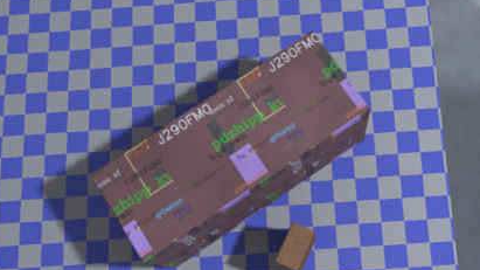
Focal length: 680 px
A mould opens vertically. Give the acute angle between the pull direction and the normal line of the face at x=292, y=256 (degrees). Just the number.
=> 0
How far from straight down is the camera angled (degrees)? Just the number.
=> 15
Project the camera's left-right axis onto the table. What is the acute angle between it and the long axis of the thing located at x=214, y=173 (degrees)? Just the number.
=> 33
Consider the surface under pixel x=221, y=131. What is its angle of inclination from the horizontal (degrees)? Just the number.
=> 0
